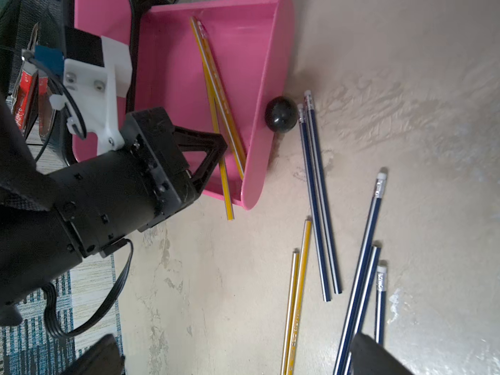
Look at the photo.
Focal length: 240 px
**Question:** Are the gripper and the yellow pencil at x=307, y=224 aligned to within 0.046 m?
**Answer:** no

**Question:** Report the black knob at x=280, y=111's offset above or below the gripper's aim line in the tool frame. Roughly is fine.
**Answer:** 7 cm up

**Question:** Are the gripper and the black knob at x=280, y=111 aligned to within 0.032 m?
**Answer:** no

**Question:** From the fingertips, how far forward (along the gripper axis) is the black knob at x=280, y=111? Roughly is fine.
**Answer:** about 17 cm

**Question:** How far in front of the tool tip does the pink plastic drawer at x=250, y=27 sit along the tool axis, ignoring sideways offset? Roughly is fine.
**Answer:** about 25 cm

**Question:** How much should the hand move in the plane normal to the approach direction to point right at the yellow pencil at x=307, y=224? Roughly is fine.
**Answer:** 7 cm to the right; 4 cm down

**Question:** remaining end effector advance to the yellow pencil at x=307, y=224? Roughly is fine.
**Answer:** about 16 cm

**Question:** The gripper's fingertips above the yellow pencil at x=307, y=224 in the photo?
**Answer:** no

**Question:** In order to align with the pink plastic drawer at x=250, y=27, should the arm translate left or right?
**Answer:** right

